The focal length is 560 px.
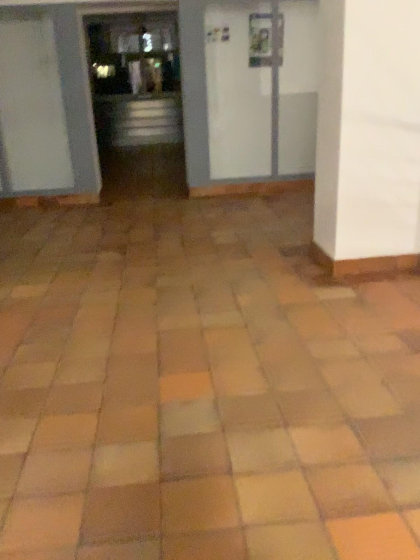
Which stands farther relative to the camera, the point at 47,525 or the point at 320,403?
the point at 320,403

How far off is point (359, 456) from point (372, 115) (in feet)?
7.62

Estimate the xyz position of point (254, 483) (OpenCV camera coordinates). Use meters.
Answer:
(0.15, 0.71, 1.95)

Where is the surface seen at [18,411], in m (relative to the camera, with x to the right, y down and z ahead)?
(-0.84, 0.58, 2.44)

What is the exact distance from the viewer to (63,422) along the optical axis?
2345 mm

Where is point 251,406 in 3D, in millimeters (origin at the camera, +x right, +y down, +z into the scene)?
(179, 549, 2409)

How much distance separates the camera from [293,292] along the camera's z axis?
12.0ft

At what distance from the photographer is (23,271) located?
14.1 ft

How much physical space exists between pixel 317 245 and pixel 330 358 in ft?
4.97

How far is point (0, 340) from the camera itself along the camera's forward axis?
3.16 metres

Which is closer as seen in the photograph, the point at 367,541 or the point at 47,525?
the point at 367,541

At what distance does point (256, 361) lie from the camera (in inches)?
110

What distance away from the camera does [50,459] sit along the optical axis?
211 cm

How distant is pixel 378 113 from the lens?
3.56m

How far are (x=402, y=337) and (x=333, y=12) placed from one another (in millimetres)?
1981

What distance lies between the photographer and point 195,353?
2895mm

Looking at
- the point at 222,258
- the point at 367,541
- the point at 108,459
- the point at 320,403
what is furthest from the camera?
the point at 222,258

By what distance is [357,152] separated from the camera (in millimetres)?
3637

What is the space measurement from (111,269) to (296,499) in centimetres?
274

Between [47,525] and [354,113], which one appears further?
[354,113]

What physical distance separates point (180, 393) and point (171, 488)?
63 cm

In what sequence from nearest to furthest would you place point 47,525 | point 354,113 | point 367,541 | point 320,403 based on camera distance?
1. point 367,541
2. point 47,525
3. point 320,403
4. point 354,113

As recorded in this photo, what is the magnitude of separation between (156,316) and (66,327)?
1.75 ft
